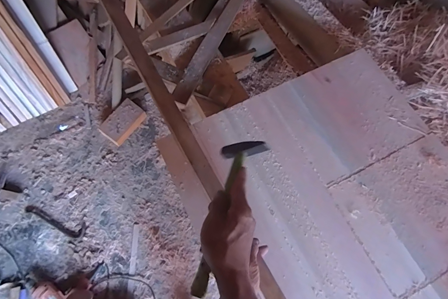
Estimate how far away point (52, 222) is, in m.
1.257
